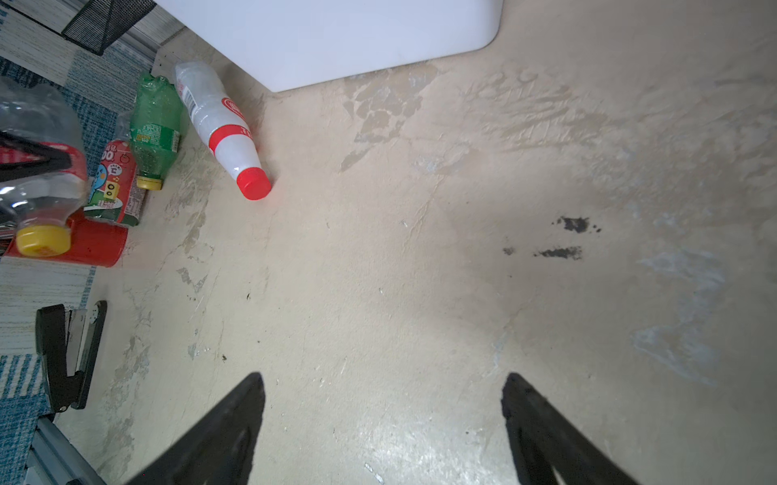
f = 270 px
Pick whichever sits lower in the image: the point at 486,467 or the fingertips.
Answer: In the image, the point at 486,467 appears lower than the fingertips.
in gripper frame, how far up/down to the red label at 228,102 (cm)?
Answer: The TCP, moving up or down in gripper coordinates to center on the red label at 228,102, needs to go 8.1 centimetres up.
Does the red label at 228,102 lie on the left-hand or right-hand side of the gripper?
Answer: Relative to the gripper, the red label at 228,102 is on the left.
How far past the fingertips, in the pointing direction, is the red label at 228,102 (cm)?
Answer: The forward distance from the fingertips along the gripper's axis to the red label at 228,102 is 29.3 centimetres.
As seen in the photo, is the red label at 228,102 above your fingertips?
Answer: Yes.
